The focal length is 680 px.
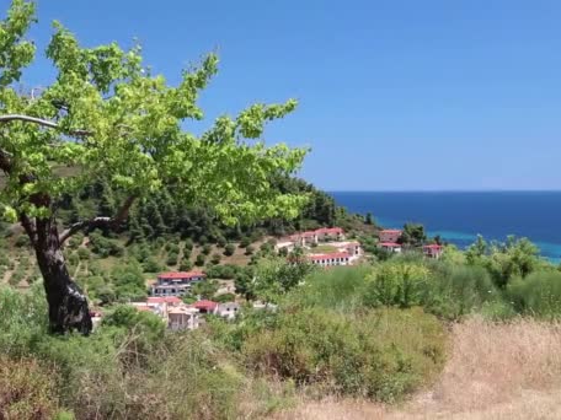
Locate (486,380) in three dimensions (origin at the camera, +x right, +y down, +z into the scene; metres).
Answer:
(2.33, 1.93, 7.78)

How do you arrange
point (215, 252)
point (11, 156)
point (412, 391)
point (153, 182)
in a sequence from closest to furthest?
point (153, 182)
point (11, 156)
point (412, 391)
point (215, 252)

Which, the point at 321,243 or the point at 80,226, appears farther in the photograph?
the point at 321,243

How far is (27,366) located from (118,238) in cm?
4263

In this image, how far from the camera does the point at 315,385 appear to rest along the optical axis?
7.04 metres

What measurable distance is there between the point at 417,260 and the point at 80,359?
8775mm

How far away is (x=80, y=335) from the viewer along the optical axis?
6.25m

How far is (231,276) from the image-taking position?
3604 centimetres

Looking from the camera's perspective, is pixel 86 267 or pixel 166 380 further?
pixel 86 267

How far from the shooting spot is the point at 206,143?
5.75m

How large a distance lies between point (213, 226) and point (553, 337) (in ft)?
126

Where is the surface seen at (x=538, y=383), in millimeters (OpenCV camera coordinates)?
(2804, 1897, 7513)

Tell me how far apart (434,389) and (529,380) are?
1066mm

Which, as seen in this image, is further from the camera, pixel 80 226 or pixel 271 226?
pixel 271 226

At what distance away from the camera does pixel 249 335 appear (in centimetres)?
790

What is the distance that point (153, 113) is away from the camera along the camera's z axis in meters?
4.92

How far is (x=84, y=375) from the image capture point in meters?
5.54

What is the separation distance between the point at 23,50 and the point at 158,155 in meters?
1.55

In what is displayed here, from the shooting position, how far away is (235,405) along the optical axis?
586 cm

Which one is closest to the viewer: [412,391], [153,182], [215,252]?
[153,182]

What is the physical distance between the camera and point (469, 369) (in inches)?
325

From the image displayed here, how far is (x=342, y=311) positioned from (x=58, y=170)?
523cm

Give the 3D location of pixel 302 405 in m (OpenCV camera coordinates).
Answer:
(0.20, 1.83, 6.33)
